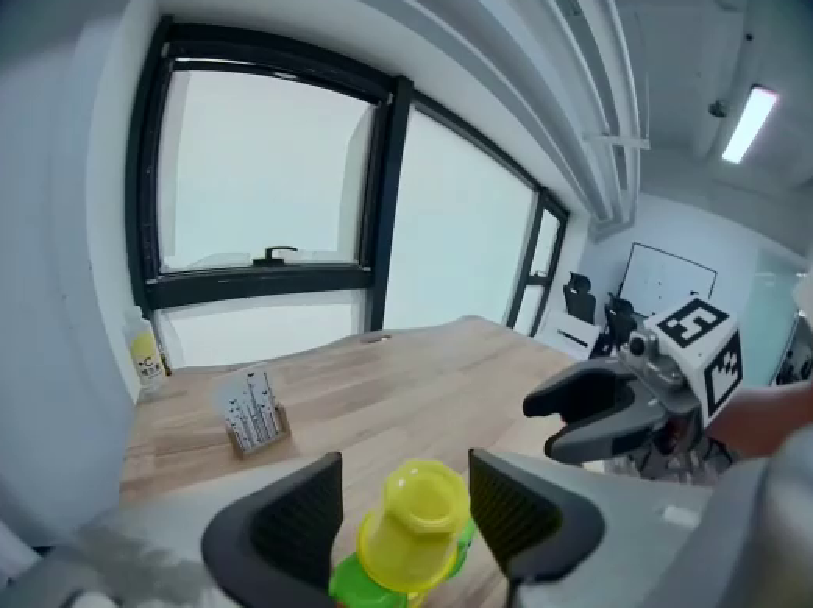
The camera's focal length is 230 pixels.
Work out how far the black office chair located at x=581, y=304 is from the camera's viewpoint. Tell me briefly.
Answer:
I'd say 2.07 meters.
